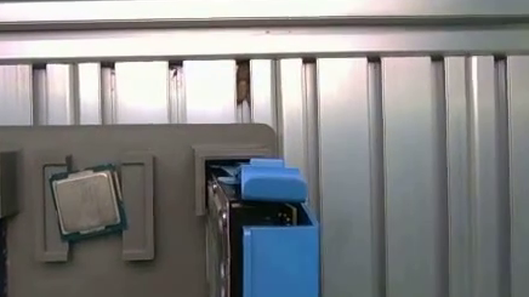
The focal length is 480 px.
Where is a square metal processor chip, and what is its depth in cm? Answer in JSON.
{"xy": [86, 195], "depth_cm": 26.1}
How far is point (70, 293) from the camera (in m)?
0.274
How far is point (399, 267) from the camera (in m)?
0.292
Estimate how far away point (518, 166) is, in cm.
29.5
